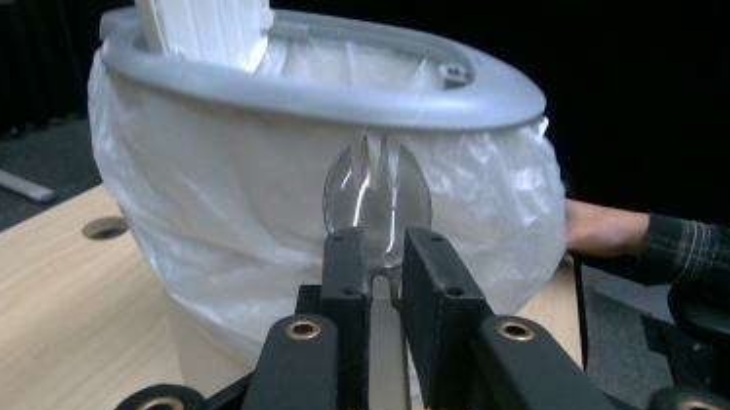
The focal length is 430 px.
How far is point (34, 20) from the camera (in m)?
2.053
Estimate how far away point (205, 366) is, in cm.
26.1
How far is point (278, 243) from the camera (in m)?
0.187
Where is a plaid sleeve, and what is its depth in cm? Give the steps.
Position in the image: (699, 258)
Endpoints: (694, 289), (710, 225)
Size in the image = √((710 - 694)² + (289 - 225)²) = 66 px
True size ≈ 6.8 cm
Depth = focal length × true size / size in the image = 430 × 6.8 / 66 = 44.3 cm
